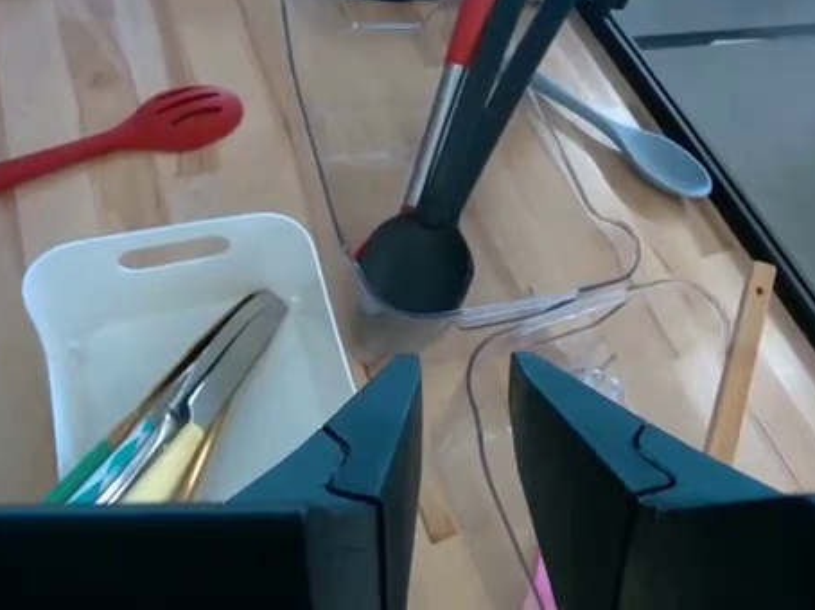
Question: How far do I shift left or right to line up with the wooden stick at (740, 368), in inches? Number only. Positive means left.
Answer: -6.6

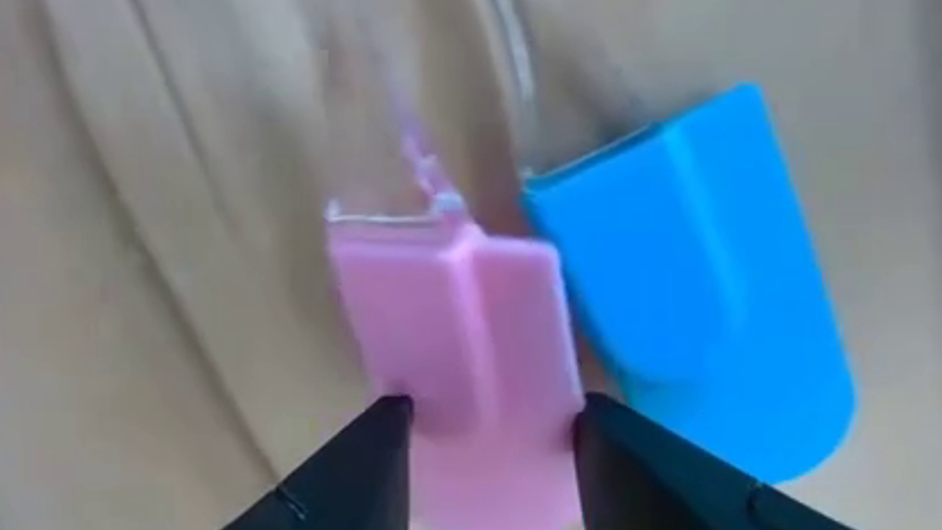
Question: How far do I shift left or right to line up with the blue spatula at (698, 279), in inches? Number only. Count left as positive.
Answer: -1.0

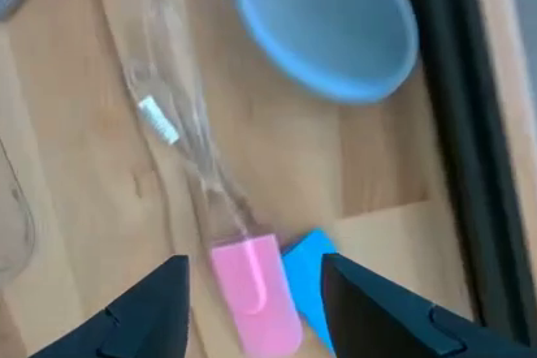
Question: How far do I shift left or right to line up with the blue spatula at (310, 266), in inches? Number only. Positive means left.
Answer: -1.1

